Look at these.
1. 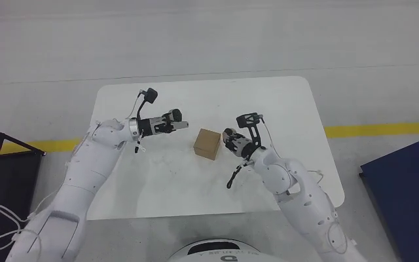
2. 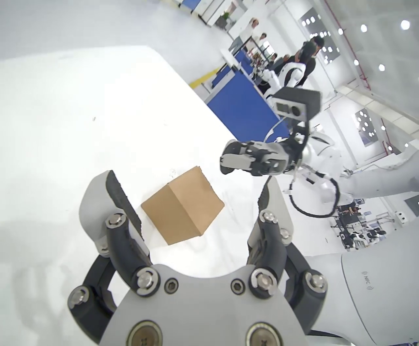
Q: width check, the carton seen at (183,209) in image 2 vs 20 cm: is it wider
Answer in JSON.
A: {"estimate": false}
